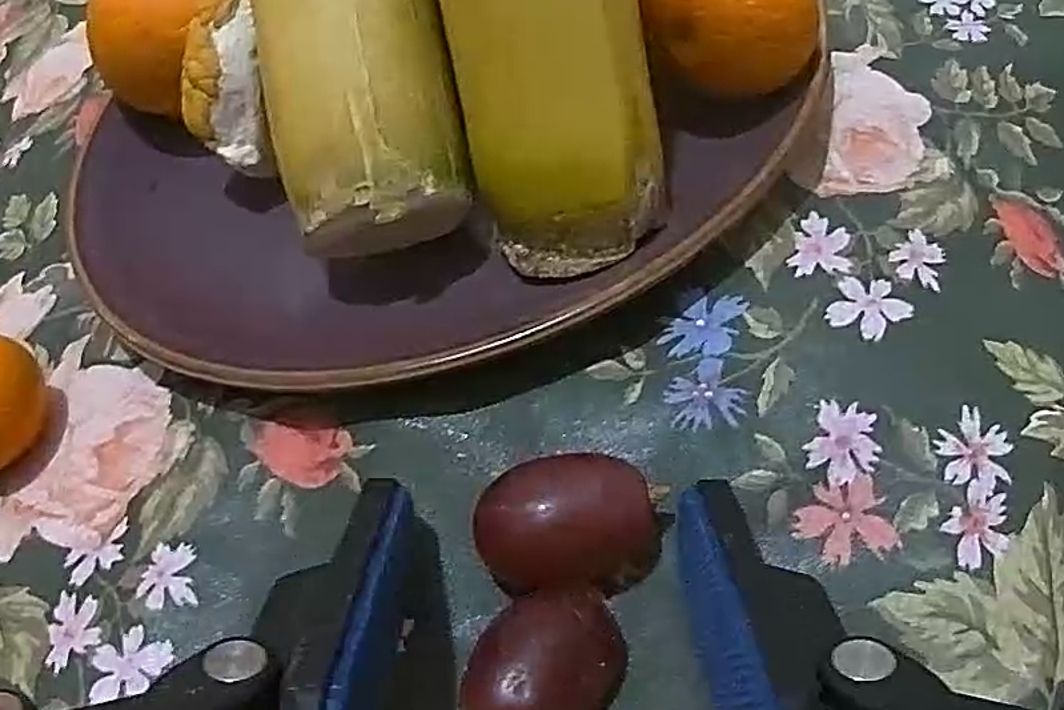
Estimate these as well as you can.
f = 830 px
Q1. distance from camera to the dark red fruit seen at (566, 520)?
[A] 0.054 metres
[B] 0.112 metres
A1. B

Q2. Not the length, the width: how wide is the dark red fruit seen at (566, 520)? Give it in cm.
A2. 1.9 centimetres

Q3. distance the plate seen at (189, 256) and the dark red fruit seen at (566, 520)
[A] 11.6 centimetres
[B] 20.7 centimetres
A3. A

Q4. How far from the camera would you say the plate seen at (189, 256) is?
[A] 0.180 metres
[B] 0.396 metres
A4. A

